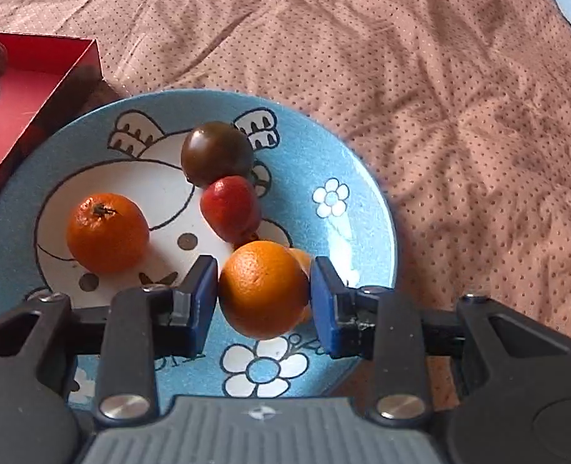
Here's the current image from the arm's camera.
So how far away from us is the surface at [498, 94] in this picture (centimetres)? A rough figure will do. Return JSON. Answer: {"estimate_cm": 31}
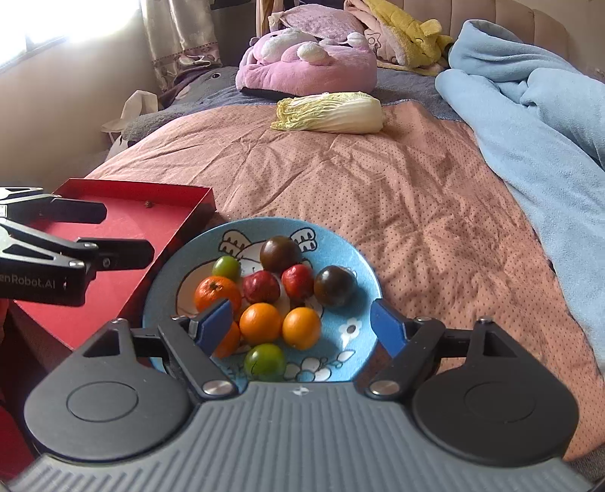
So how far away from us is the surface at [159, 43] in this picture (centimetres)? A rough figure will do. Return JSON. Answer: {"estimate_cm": 119}
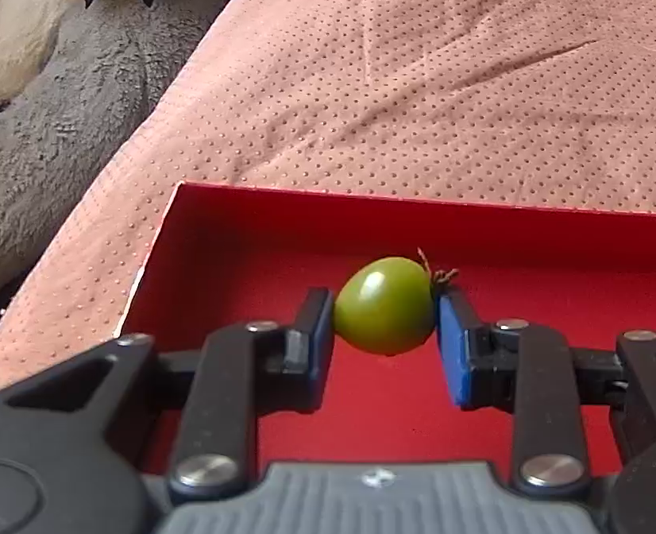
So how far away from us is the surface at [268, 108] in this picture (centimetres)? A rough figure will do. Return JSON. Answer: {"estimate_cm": 30}
